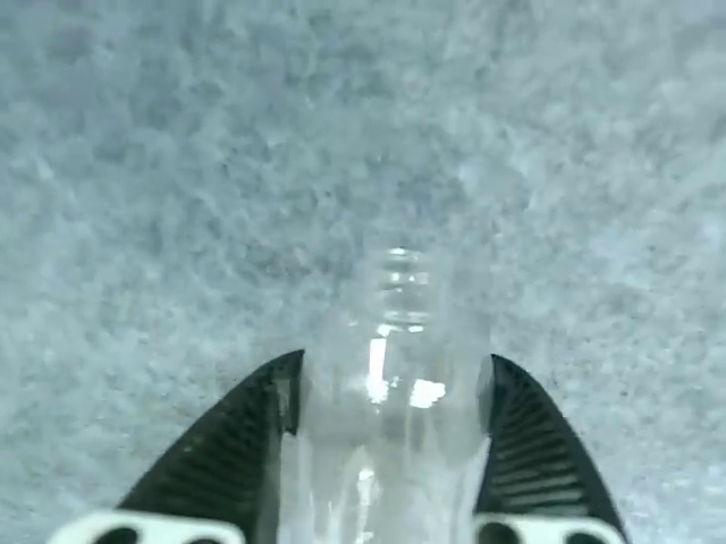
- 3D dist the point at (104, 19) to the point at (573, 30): 9 cm
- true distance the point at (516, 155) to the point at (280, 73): 5 cm
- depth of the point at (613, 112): 10 cm
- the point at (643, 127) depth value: 10 cm
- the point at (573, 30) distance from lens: 9 cm
